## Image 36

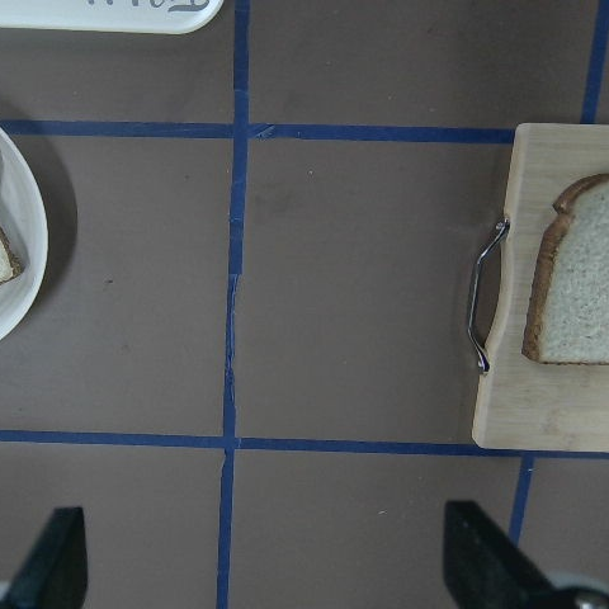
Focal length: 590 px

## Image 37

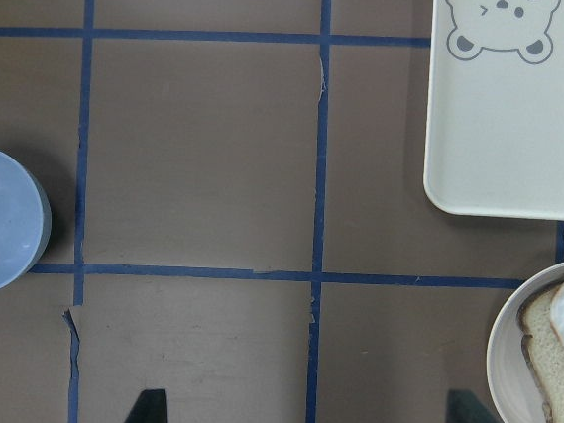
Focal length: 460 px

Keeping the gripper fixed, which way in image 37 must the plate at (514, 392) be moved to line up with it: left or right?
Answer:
left
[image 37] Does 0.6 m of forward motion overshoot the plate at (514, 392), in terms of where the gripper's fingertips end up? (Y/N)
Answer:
Y
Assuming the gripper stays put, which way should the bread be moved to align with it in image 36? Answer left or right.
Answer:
left
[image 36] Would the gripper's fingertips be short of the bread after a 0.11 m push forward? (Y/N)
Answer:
Y
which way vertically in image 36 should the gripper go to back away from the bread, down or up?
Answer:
down
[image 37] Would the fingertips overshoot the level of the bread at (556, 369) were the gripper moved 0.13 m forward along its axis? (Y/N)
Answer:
N
